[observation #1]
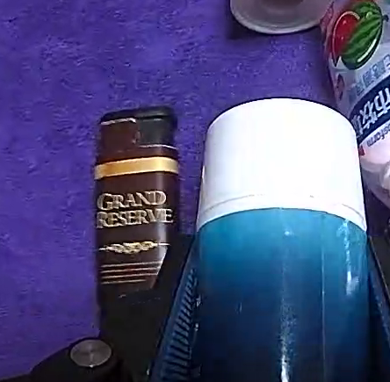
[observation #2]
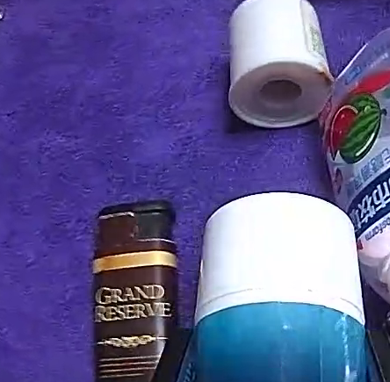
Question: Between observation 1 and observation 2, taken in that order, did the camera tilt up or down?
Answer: up

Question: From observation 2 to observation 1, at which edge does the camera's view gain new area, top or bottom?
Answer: bottom

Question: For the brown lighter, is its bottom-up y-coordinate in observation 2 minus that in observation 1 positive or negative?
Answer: negative

